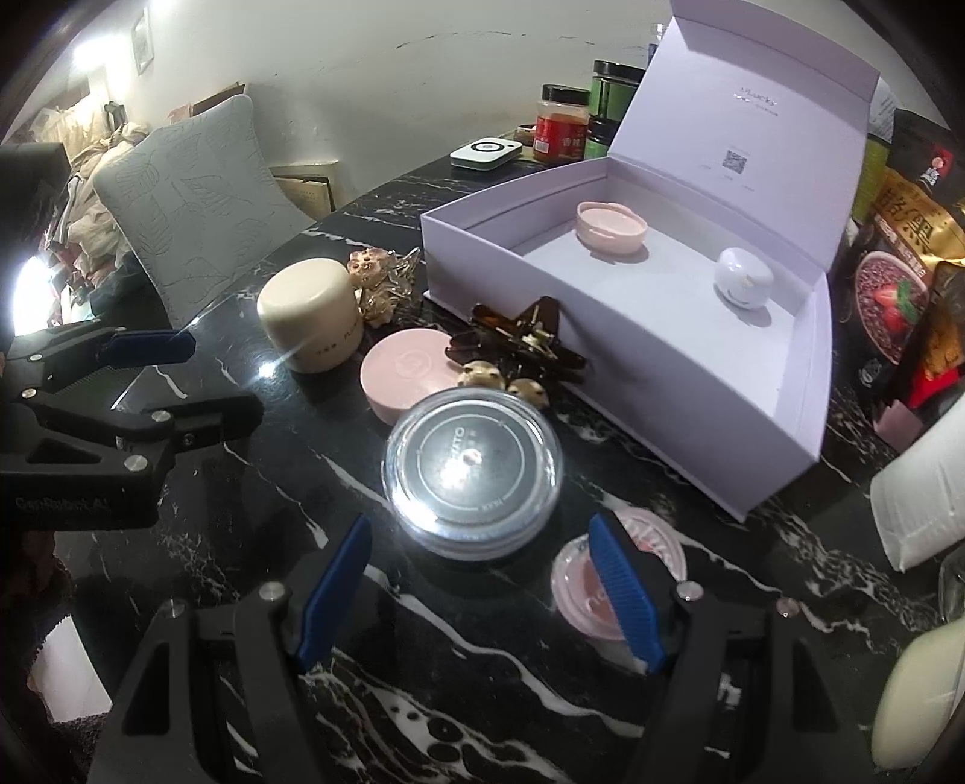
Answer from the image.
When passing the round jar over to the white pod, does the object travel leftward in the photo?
No
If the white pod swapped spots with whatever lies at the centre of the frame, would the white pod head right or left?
Left
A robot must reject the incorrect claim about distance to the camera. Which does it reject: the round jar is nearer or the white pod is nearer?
The white pod is nearer
